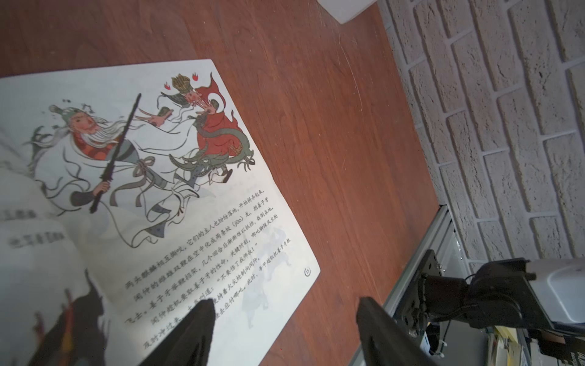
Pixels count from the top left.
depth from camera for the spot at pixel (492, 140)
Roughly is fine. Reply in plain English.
The spot at pixel (492, 140) is at a depth of 461 millimetres.

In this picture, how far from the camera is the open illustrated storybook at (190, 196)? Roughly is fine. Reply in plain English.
Looking through the camera, the open illustrated storybook at (190, 196) is about 156 millimetres away.

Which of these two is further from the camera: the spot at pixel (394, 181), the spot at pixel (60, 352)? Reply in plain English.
As for the spot at pixel (394, 181) and the spot at pixel (60, 352), the farther away is the spot at pixel (394, 181).

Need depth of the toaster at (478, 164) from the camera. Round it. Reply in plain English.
I don't see a toaster.

